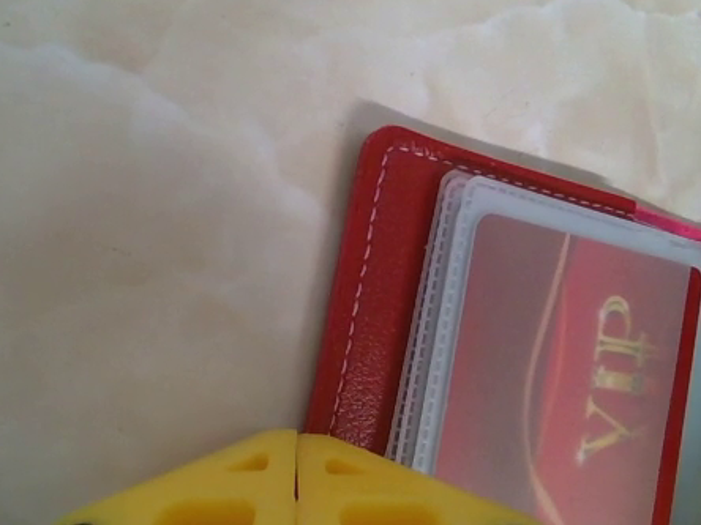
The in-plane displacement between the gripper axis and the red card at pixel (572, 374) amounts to 4.8 centimetres to the right and 0.3 centimetres up.
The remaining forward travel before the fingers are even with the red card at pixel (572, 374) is 1.7 centimetres.
